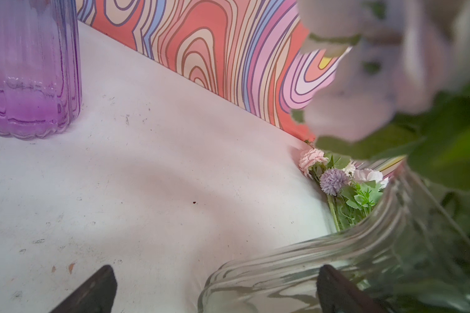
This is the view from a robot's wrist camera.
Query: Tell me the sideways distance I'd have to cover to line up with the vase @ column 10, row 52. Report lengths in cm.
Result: About 16 cm left.
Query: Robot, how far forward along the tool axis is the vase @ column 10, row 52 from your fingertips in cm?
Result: The vase @ column 10, row 52 is 12 cm ahead.
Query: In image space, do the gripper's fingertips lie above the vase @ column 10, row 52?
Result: No.
